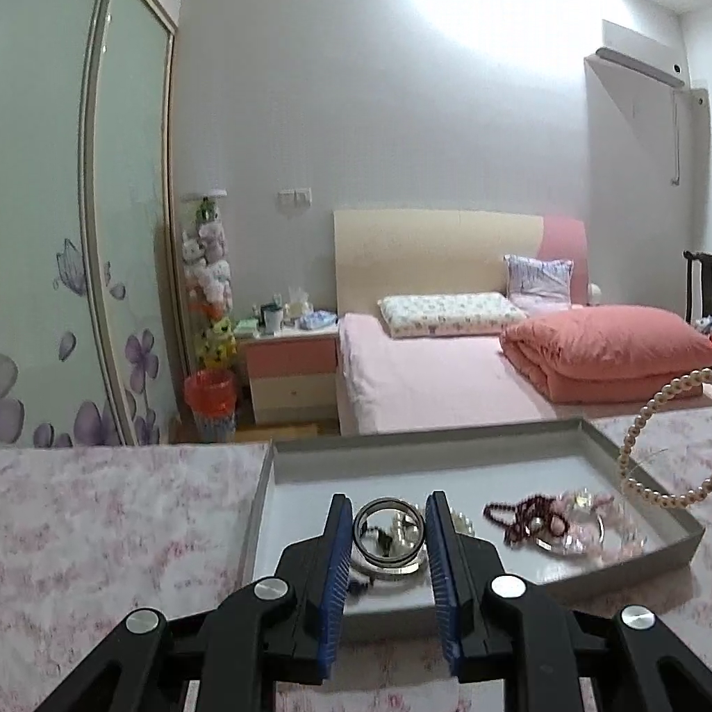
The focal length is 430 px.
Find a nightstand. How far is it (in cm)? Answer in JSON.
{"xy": [292, 369], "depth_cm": 199.3}
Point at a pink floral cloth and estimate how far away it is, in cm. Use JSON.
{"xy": [52, 544], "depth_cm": 27.1}
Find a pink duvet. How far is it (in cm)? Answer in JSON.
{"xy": [612, 353], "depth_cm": 117.9}
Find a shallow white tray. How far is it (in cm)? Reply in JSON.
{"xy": [508, 463], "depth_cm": 40.5}
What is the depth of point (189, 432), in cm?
198.1
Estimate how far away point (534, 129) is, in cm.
201.9
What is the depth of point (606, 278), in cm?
241.6
